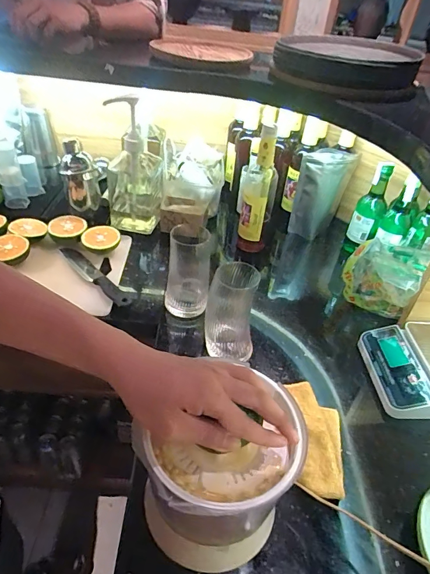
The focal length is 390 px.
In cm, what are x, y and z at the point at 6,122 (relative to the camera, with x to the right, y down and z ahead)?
(-52.4, -41.4, 97.1)

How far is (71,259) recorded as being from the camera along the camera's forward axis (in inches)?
30.40

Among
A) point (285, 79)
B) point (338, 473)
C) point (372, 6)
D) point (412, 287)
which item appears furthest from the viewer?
point (372, 6)

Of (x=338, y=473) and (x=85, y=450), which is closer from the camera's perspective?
(x=338, y=473)

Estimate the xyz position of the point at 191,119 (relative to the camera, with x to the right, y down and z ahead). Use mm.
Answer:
(-63, -456, 1052)

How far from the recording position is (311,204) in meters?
0.87

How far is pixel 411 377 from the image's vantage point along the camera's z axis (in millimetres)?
580

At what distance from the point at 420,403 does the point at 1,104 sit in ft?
3.64

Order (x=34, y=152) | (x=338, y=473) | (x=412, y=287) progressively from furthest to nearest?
(x=34, y=152)
(x=412, y=287)
(x=338, y=473)

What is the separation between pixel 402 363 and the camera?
603 millimetres

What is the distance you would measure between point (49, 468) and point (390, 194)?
112.8 centimetres

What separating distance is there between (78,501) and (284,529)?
2.975ft

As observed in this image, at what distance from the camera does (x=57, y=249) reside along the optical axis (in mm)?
785

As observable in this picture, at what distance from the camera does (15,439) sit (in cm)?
105.3

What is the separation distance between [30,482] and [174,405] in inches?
42.54

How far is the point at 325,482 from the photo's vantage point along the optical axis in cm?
47.0

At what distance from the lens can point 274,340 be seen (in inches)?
42.27

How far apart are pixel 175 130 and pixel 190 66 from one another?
0.39m

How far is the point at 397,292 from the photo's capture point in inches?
25.00

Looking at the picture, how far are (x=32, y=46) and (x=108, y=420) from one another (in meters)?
0.93

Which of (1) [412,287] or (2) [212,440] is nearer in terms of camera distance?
(2) [212,440]

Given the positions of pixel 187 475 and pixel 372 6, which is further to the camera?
pixel 372 6

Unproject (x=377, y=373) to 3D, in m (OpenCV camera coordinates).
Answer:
(0.256, 0.136, 0.610)
